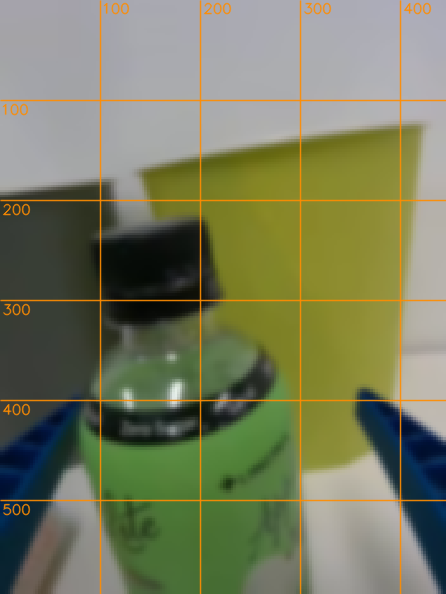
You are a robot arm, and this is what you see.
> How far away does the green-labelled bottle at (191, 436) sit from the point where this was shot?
3.2 inches
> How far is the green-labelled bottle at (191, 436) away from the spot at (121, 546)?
1.6 inches
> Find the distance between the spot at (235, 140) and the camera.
14.0 inches
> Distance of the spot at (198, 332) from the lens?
3.6 inches
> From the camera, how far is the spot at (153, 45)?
13.2 inches
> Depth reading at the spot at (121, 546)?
3.7 inches
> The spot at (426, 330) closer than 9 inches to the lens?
no
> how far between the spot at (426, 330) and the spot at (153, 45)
15.7 inches
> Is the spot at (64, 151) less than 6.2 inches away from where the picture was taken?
no
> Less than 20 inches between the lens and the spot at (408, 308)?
yes
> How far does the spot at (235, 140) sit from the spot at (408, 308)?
10.0 inches
